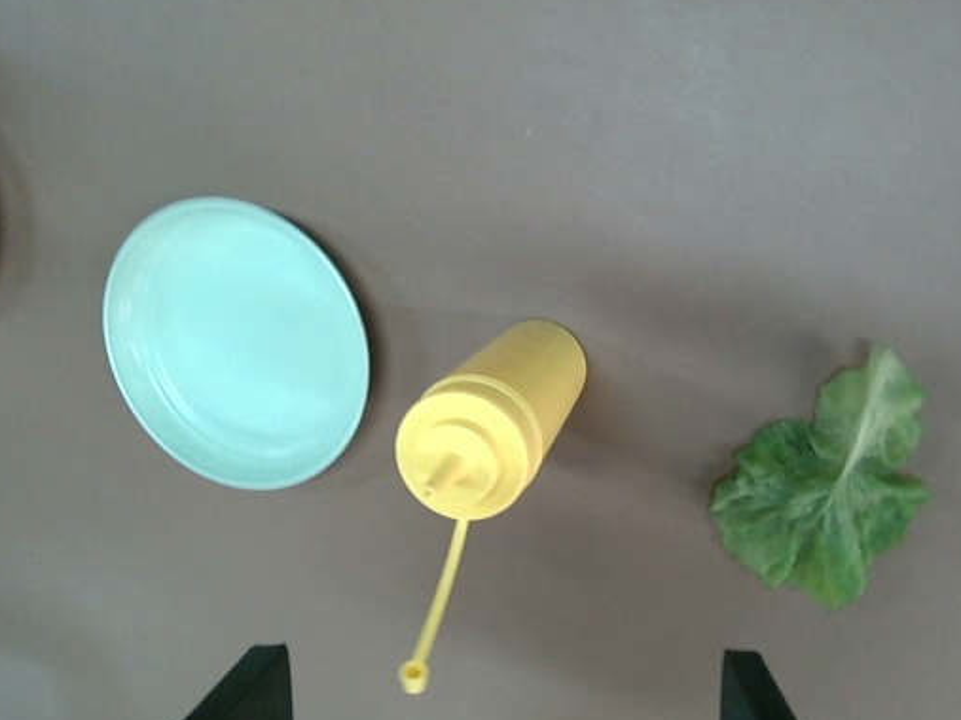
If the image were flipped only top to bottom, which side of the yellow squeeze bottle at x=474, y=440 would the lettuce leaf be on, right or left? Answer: right
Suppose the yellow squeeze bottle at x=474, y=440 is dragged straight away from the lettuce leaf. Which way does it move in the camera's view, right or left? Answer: left
